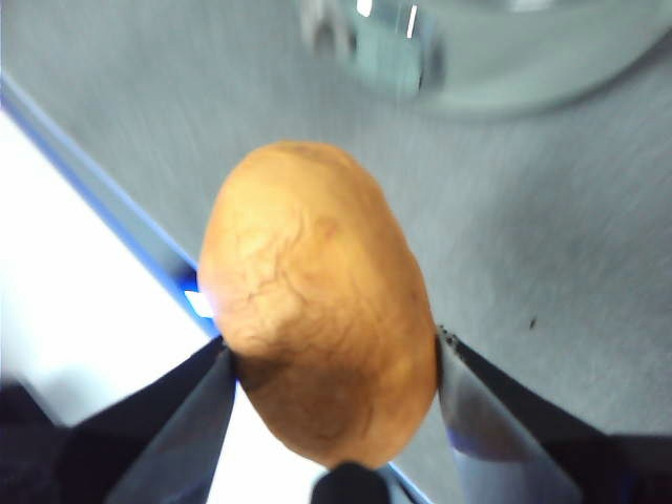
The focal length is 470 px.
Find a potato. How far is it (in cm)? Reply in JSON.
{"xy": [311, 282], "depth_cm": 10.2}
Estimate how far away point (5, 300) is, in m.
0.371
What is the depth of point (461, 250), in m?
0.314
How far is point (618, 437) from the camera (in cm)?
6.3
